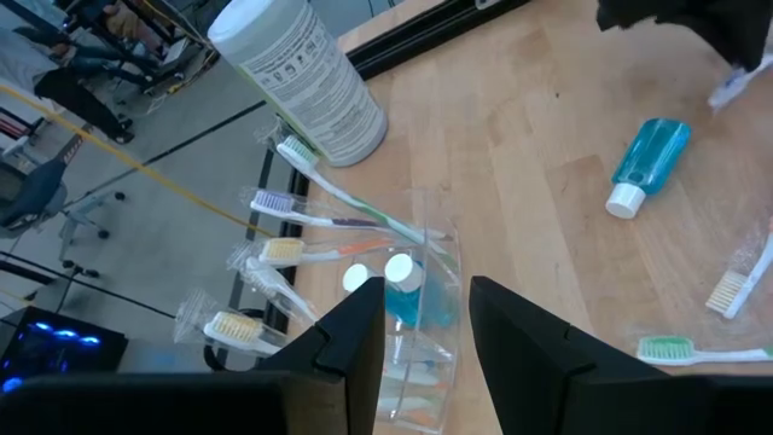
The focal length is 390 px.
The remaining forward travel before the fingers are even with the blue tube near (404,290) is 0.15 m.
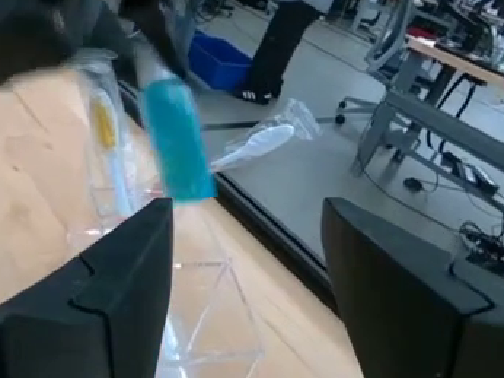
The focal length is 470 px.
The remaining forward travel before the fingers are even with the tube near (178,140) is 0.15 m.
